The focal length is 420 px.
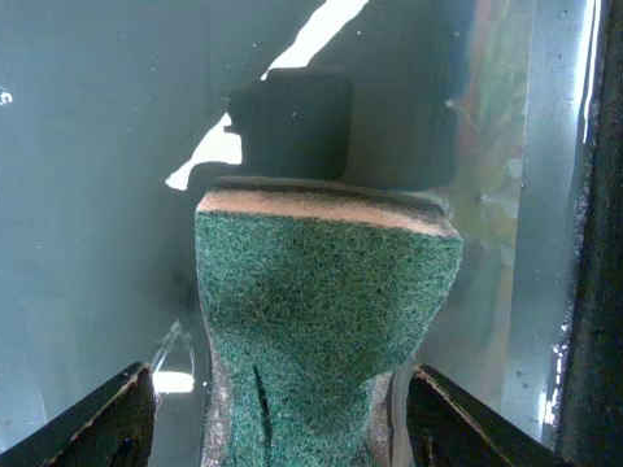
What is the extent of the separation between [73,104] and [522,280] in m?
0.12

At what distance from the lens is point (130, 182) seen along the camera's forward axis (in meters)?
0.10

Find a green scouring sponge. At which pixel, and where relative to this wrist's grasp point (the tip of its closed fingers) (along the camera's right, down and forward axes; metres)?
(321, 311), offset (0.009, -0.019, -0.010)

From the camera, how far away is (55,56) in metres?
0.09

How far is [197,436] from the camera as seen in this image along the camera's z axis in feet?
0.40

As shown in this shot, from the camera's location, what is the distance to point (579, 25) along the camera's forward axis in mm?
97

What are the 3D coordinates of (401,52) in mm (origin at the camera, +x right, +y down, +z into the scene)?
(20, -41, 97)

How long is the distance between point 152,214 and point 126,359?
0.04m

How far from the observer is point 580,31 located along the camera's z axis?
9.7 cm

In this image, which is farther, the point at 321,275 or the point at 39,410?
the point at 39,410

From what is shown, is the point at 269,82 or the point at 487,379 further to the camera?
the point at 487,379

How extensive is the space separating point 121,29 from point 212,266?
0.192ft

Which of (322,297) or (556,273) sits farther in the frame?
(556,273)

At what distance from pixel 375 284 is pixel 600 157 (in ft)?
0.21

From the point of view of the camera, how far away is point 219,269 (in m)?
0.08

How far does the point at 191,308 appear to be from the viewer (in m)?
0.11

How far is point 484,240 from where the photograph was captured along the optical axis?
0.360 ft

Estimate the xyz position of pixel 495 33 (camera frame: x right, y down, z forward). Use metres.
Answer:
(0.041, -0.045, 0.097)
